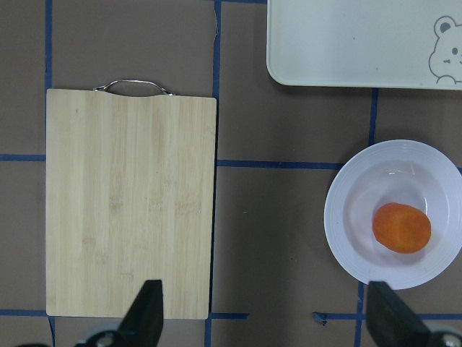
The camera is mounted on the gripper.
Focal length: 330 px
[request] Relative to the hand, does the plate at (403, 171) fall on the left or right? Tell me briefly.
[reply] Right for the plate at (403, 171).
[request] The orange, left of the hand or right of it? Tell me briefly.
[reply] Hmm, right.
[request] How far ahead, along the approach direction, is the orange from the gripper fingers? Tell me briefly.
[reply] 296 millimeters or so.
[request] Distance of the plate at (403, 171) from the lens? Tell me briefly.
[reply] Close to 505 millimeters.
